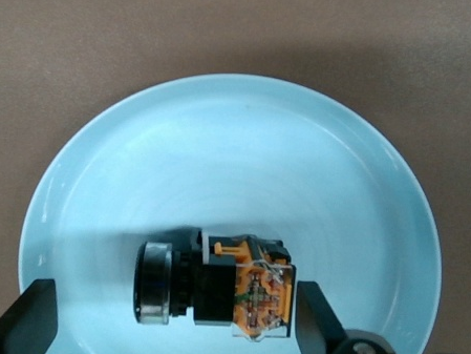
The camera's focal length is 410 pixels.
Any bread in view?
no
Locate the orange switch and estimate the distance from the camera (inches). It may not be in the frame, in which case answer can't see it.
(219, 292), 6.6 inches
